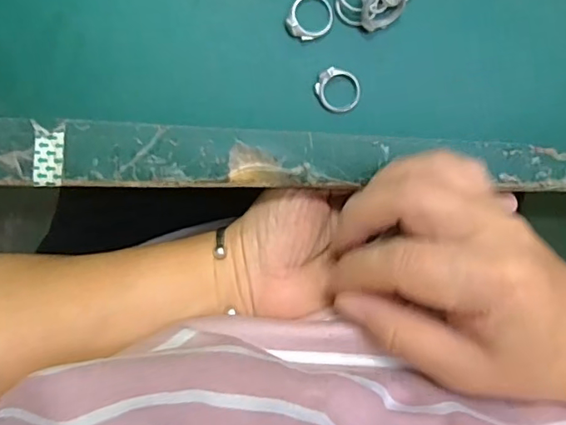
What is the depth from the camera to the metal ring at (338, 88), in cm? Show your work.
Edge pixels: (313, 90), (361, 90)
True span across the view ≈ 2.3 cm
Apparent span = 361 - 313 = 48 px
Focal length ≈ 540 px
Distance from the camera = focal length · true span / apparent span = 540 · 2.3 / 48 = 25.9 cm
